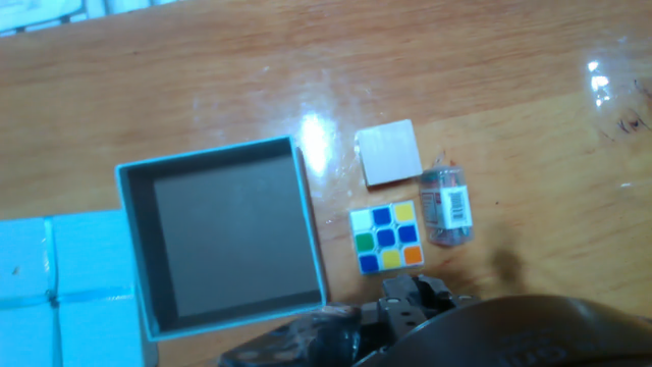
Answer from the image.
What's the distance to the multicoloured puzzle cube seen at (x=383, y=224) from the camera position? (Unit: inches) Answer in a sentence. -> In this image, the depth of the multicoloured puzzle cube seen at (x=383, y=224) is roughly 15.3 inches.
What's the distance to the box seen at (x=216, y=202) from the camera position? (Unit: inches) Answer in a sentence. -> In this image, the depth of the box seen at (x=216, y=202) is roughly 17.5 inches.
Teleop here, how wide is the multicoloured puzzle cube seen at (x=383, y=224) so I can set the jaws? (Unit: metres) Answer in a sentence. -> For the multicoloured puzzle cube seen at (x=383, y=224), the width is 0.054 metres.
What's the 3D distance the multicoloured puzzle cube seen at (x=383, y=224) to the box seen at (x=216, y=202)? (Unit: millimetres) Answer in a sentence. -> The distance separating the multicoloured puzzle cube seen at (x=383, y=224) and the box seen at (x=216, y=202) is roughly 165 millimetres.
